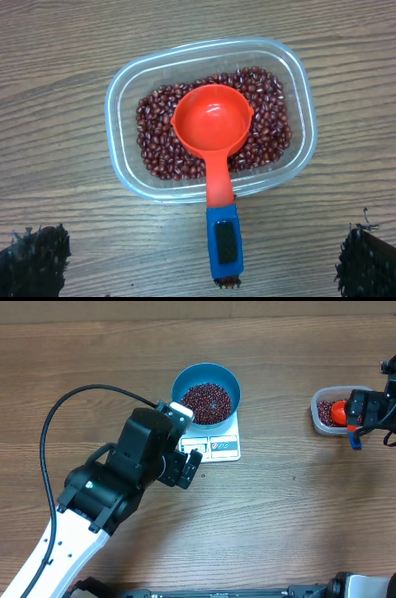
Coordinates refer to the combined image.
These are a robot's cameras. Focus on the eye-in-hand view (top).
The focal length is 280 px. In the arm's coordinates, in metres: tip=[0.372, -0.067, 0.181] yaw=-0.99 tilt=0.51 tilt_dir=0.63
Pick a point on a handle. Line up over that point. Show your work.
Handle: pixel (224, 240)
Spot straight below the gripper: (213, 200)
Offset right in the image: about 0.007 m
Offset up in the image: about -0.025 m
Image right, in the arm's axes = (cos(yaw), sin(yaw)) = (cos(-0.99), sin(-0.99)) = (0.549, -0.836)
Image up, in the arm's axes = (-sin(yaw), cos(yaw)) = (0.836, 0.549)
Move = offset right * image right + offset up * image up = 0.007 * (0.549, -0.836) + (-0.025) * (0.836, 0.549) = (-0.017, -0.020) m
Goal = tip + move = (0.372, -0.067) + (-0.017, -0.020) = (0.355, -0.087) m
Length of the move = sqrt((-0.017)^2 + (-0.020)^2) = 0.026 m
Lined up before the move (within 0.02 m)? 0.026 >= 0.02, so no
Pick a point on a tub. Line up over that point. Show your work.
Tub: pixel (302, 97)
Spot straight below the gripper: (213, 200)
Offset right in the image: about 0.067 m
Offset up in the image: about 0.077 m
Image right, in the arm's axes = (cos(yaw), sin(yaw)) = (cos(-0.99), sin(-0.99)) = (0.549, -0.836)
Image up, in the arm's axes = (-sin(yaw), cos(yaw)) = (0.836, 0.549)
Move = offset right * image right + offset up * image up = 0.067 * (0.549, -0.836) + 0.077 * (0.836, 0.549) = (0.101, -0.014) m
Goal = tip + move = (0.372, -0.067) + (0.101, -0.014) = (0.473, -0.081) m
Length of the move = sqrt(0.101^2 + (-0.014)^2) = 0.102 m
Lined up before the move (within 0.02 m)? 0.102 >= 0.02, so no
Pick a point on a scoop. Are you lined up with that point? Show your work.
Scoop: pixel (213, 126)
Spot straight below the gripper: (213, 200)
Offset right in the image: about -0.002 m
Offset up in the image: about 0.060 m
Image right, in the arm's axes = (cos(yaw), sin(yaw)) = (cos(-0.99), sin(-0.99)) = (0.549, -0.836)
Image up, in the arm's axes = (-sin(yaw), cos(yaw)) = (0.836, 0.549)
Move = offset right * image right + offset up * image up = -0.002 * (0.549, -0.836) + 0.060 * (0.836, 0.549) = (0.049, 0.035) m
Goal = tip + move = (0.372, -0.067) + (0.049, 0.035) = (0.421, -0.032) m
Length of the move = sqrt(0.049^2 + 0.035^2) = 0.060 m
Lined up (within 0.02 m)? 0.060 >= 0.02, so no
